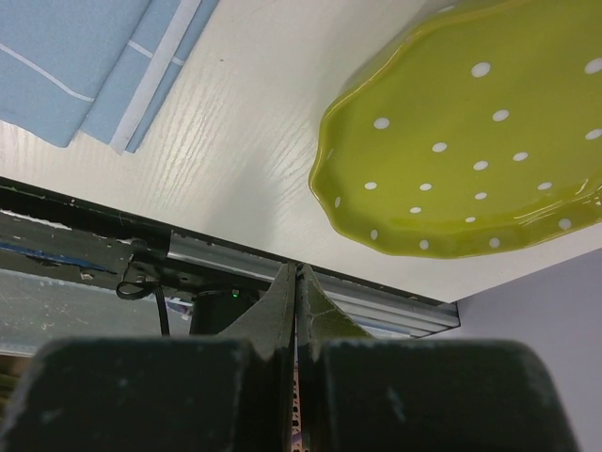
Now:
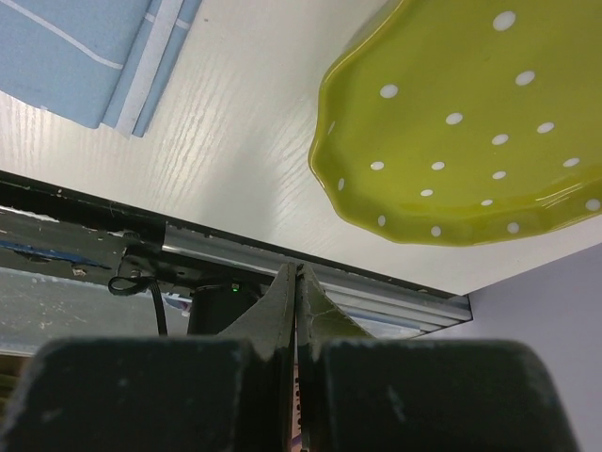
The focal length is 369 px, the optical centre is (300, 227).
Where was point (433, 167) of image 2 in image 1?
[421, 187]
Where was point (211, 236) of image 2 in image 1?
[213, 244]
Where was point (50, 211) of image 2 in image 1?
[63, 219]
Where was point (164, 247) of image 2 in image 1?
[169, 254]
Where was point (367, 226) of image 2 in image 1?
[360, 239]
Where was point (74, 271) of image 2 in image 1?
[82, 275]
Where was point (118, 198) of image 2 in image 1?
[129, 209]
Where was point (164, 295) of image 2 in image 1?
[166, 299]
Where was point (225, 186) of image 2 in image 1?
[230, 200]
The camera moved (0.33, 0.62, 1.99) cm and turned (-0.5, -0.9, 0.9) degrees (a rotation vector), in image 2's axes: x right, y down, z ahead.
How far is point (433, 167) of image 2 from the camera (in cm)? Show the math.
In image 1: (421, 187)
Lens distortion: small
With the camera's turn undone = (421, 187) rotated by (0.5, 0.9, -0.9) degrees = (427, 182)
Disparity in y = 182 - 167 = 15 px
Pixels from centre = 182 - 227 = -45 px
Depth = (focal length · move down - pixels from centre · move ahead) / disparity = (369 · 0.62 - (-45) · 1.99) / 15 = (228.78 - (-89.55)) / 15 = 318.33 / 15 = 21.2 cm
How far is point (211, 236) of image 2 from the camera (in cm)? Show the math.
In image 1: (213, 244)
Lens distortion: small
With the camera's turn undone = (213, 244) rotated by (0.5, 0.9, -0.9) degrees = (219, 242)
Disparity in x = 219 - 211 = 8 px, too small to triangulate
Depth ≈ 32.5 cm
